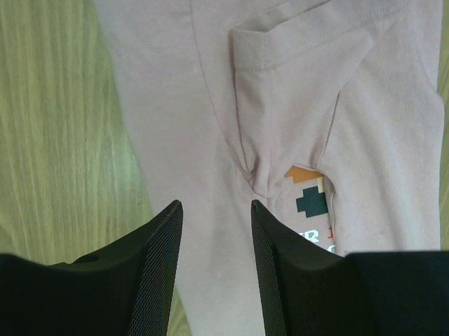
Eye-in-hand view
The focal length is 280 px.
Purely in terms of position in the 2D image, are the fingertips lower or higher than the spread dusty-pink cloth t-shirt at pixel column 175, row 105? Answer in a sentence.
In the 2D image, the fingertips appear lower than the spread dusty-pink cloth t-shirt at pixel column 175, row 105.
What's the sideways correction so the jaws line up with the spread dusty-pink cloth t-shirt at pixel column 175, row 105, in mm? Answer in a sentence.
Laterally, the spread dusty-pink cloth t-shirt at pixel column 175, row 105 lies away from the gripper tips by 32 millimetres left.
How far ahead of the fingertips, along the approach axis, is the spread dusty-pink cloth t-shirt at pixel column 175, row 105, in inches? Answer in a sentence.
Counting only the direction the gripper points, the spread dusty-pink cloth t-shirt at pixel column 175, row 105 is ahead of the jaw tips by 3.6 inches.
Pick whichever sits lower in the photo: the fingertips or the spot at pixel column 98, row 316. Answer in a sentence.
In the photo, the spot at pixel column 98, row 316 appears lower than the fingertips.
